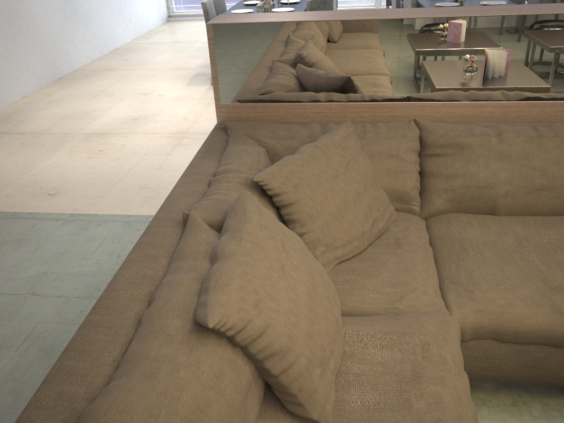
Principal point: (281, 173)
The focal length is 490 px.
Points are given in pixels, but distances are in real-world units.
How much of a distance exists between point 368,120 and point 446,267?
717 mm

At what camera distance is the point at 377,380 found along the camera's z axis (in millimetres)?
1100

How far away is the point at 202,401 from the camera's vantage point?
33.0 inches

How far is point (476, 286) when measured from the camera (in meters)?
1.36

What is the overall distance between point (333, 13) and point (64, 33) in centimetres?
437

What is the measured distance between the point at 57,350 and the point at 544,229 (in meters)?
1.74

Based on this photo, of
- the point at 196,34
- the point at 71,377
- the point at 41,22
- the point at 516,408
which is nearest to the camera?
the point at 71,377

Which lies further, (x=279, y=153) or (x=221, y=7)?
(x=221, y=7)

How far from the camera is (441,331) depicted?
1236 millimetres

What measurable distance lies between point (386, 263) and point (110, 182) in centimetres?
202

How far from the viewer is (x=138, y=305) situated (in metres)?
1.02

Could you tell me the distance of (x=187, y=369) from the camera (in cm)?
86

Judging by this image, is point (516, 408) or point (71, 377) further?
point (516, 408)

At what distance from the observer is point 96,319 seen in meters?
0.99

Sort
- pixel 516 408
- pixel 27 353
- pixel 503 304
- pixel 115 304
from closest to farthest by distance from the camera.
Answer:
pixel 115 304
pixel 503 304
pixel 516 408
pixel 27 353

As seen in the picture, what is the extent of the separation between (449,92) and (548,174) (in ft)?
1.55

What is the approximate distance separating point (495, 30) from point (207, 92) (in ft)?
10.3

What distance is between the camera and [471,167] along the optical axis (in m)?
1.65

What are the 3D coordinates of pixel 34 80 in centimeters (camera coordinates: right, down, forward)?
(-246, -93, 485)

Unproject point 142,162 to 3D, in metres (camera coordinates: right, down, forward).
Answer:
(-0.91, -0.07, 3.18)

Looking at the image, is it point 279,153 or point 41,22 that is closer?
point 279,153

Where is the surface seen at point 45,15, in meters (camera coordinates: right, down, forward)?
(-2.43, -1.63, 5.01)

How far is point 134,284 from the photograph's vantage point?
1083mm
